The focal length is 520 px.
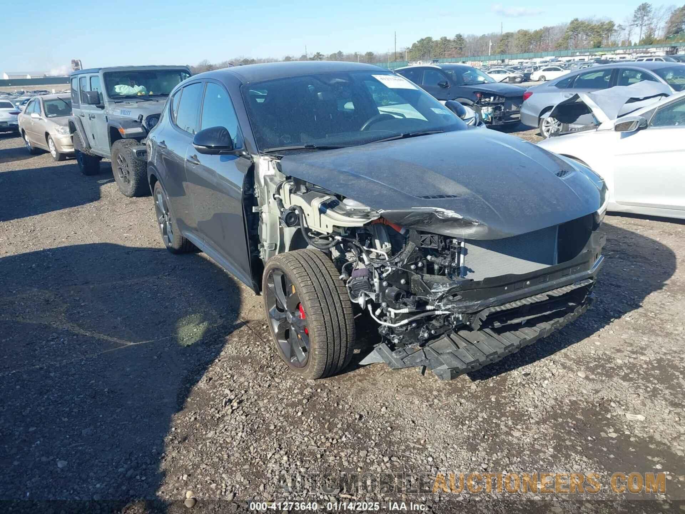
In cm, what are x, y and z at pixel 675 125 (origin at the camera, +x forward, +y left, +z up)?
(550, -350, 138)

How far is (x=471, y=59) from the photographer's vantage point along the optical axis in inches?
2657

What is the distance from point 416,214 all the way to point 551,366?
158cm

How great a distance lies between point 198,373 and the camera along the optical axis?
3525 mm

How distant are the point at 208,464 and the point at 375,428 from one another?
2.97ft

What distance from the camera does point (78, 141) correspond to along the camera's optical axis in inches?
433

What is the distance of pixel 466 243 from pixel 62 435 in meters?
2.48

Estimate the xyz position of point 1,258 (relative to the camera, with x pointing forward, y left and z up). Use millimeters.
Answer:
(6219, 4064, -19)

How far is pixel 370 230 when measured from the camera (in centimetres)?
283

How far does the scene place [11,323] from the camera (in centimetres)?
441

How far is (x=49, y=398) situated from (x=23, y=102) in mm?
29857

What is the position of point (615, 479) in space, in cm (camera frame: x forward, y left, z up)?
(245, -128, -105)

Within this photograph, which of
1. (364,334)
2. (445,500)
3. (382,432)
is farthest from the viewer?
(364,334)

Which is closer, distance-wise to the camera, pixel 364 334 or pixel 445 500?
pixel 445 500

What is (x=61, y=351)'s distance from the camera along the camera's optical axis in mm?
3891

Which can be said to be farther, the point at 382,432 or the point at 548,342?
the point at 548,342

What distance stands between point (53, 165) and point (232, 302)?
10857 millimetres

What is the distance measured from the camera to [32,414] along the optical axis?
3.15 meters

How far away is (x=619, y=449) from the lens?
2.64 metres

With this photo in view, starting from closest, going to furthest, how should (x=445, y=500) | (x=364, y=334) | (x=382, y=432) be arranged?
(x=445, y=500), (x=382, y=432), (x=364, y=334)

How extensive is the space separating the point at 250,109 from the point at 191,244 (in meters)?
2.34

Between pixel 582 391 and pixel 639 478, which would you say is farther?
pixel 582 391

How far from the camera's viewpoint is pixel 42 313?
15.0ft
